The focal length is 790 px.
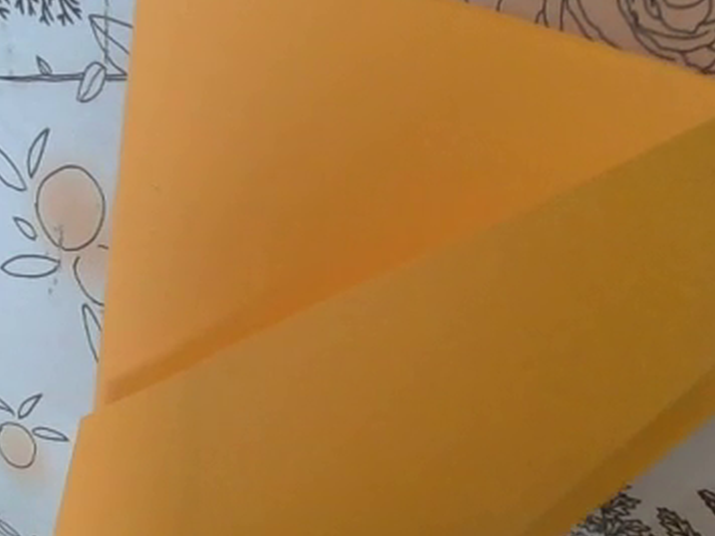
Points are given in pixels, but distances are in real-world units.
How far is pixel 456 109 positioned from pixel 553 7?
13 millimetres

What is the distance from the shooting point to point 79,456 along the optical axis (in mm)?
118

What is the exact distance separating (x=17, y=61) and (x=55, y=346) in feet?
0.130

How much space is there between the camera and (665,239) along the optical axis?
0.069m

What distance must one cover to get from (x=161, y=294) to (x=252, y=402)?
0.069 feet

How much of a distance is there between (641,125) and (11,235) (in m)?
0.088

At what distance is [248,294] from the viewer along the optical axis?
0.315ft

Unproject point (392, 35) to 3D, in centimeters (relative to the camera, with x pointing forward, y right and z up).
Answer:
(8.2, 0.4, 2.4)

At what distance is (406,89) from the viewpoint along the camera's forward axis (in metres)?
0.082

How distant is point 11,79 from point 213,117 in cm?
3.5

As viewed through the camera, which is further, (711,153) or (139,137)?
(139,137)

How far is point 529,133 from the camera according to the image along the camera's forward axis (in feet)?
0.254

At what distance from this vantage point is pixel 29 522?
0.423 feet

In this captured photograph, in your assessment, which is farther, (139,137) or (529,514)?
(139,137)

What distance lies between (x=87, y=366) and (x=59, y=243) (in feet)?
0.059

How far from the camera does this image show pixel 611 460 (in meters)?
0.077

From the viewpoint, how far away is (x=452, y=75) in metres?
0.080

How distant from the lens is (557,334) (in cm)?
7.4

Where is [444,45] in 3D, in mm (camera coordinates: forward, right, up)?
(80, 9, 22)

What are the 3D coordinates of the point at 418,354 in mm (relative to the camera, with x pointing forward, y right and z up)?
(80, 6, -9)

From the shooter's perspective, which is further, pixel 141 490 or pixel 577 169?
pixel 141 490
